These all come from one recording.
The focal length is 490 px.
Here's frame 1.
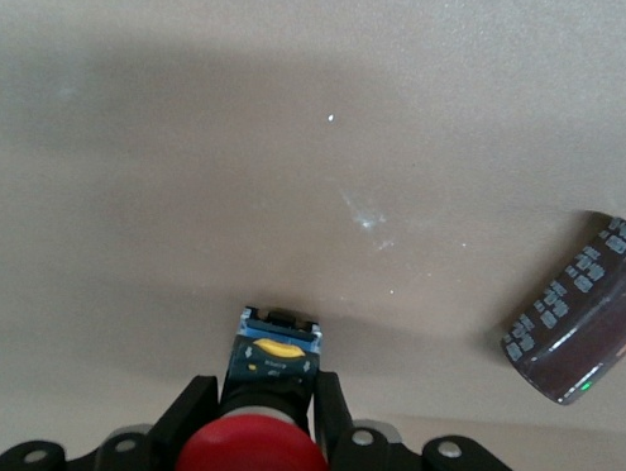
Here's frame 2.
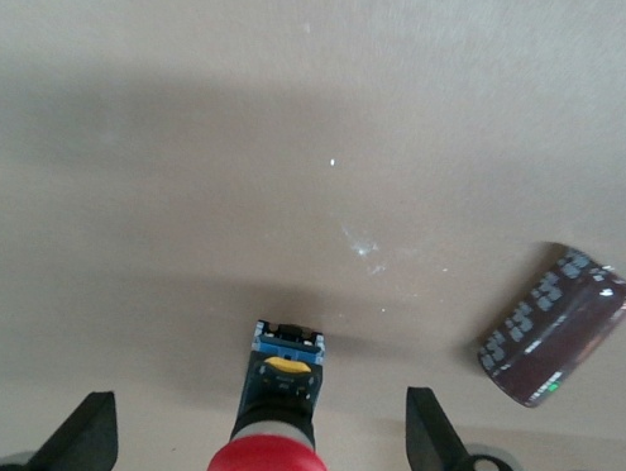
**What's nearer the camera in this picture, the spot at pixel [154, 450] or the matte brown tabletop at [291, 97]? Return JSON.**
{"estimate": "matte brown tabletop at [291, 97]"}

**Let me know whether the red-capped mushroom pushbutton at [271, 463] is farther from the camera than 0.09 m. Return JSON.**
{"estimate": true}

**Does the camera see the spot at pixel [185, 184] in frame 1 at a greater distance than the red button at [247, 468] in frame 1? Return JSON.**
{"estimate": true}

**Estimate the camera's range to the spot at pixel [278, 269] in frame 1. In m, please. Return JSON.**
{"estimate_m": 0.180}

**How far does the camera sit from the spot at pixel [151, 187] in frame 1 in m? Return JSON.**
{"estimate_m": 0.169}

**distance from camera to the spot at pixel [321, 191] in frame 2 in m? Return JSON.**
{"estimate_m": 0.196}

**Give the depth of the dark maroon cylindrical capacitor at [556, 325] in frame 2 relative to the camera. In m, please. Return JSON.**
{"estimate_m": 0.189}

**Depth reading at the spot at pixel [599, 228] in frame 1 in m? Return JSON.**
{"estimate_m": 0.173}

